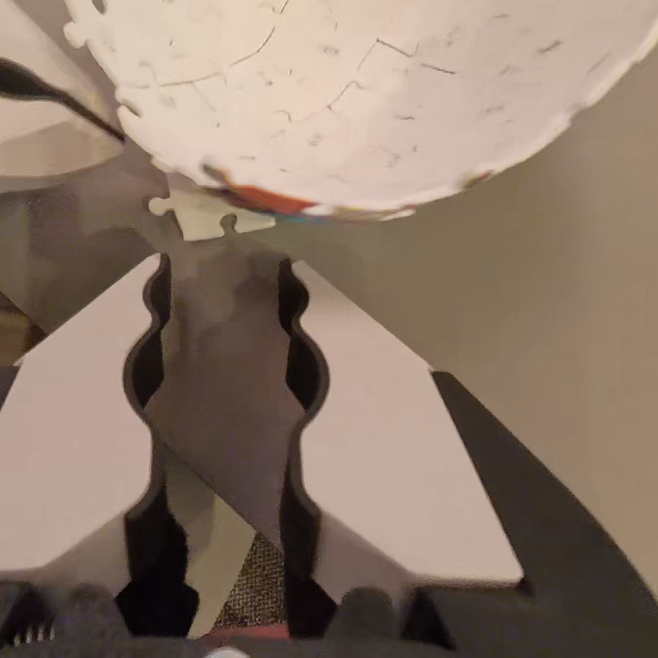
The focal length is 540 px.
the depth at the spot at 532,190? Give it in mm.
Roughly 154 mm.
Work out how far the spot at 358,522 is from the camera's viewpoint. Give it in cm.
Maybe 7.1 cm.
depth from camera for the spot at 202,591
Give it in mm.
It's roughly 231 mm from the lens.
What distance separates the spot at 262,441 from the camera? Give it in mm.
The spot at 262,441 sits about 146 mm away.
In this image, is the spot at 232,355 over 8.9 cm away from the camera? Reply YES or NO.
YES
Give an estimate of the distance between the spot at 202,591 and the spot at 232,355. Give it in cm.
Roughly 13.5 cm in a straight line.
